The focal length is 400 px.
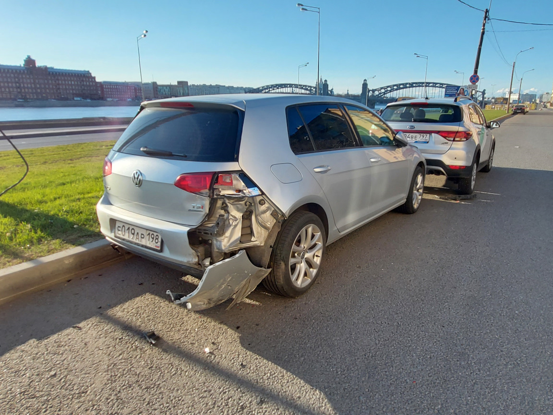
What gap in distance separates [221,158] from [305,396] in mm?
1568

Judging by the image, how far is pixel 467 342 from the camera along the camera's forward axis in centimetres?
256

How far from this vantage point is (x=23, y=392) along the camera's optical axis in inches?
91.2

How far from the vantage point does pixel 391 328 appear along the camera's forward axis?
109 inches

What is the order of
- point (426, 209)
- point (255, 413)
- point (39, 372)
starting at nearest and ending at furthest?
1. point (255, 413)
2. point (39, 372)
3. point (426, 209)

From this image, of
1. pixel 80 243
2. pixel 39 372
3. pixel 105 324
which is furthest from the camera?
pixel 80 243

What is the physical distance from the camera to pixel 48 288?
3527 mm

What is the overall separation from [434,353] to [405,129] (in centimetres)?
478

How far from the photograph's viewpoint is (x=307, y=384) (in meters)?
2.28

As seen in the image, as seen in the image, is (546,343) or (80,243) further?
(80,243)

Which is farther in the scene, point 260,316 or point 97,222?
point 97,222

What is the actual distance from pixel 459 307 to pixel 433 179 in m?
5.39

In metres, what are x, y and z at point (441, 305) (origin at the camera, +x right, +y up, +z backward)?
(1.29, -0.76, -3.03)

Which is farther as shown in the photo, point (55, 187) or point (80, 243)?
point (55, 187)

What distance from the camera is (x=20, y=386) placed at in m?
2.36

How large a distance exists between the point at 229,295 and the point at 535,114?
6369 cm

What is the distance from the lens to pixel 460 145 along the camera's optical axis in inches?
241

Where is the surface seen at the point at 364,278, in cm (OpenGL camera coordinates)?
(80, -64, -357)

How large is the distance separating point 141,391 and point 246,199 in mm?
1286

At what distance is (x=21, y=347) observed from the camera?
8.95 ft

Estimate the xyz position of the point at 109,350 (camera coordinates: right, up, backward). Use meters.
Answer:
(-1.07, -0.92, -2.66)

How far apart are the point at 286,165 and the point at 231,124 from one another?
0.50m

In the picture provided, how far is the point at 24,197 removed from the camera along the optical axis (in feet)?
18.2
